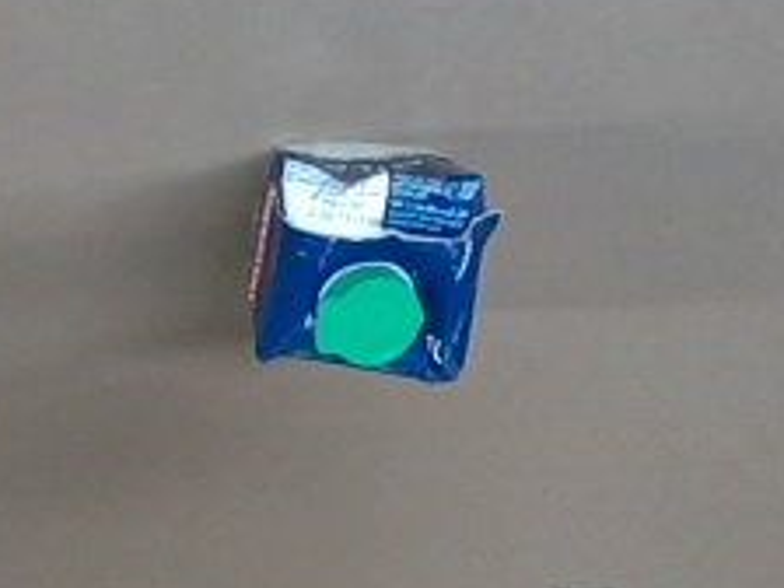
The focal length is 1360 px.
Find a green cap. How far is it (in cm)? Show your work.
Location: (369, 309)
Edge pixels: (316, 315), (421, 315)
Apparent span = 421 − 316 = 105 px
Physical span ≈ 3.3 cm
Depth = focal length × physical span / apparent span = 1360 × 3.3 / 105 = 42.7 cm
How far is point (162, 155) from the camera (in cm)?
63.3
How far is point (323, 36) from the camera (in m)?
0.624
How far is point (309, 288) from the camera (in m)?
0.427
